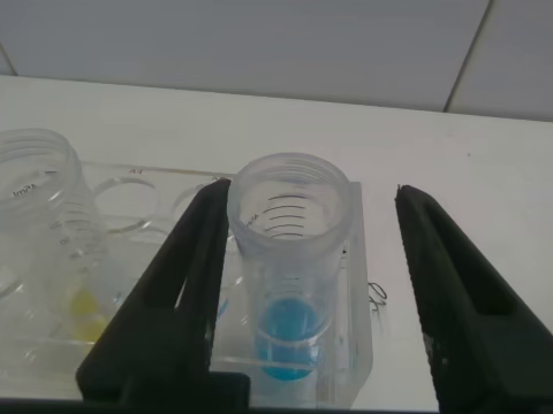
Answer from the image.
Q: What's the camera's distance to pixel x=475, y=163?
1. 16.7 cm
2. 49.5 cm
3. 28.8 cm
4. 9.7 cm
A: 3
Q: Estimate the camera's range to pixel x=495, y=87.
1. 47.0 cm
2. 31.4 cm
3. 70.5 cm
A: 2
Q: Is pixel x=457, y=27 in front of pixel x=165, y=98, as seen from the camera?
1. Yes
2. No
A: 1
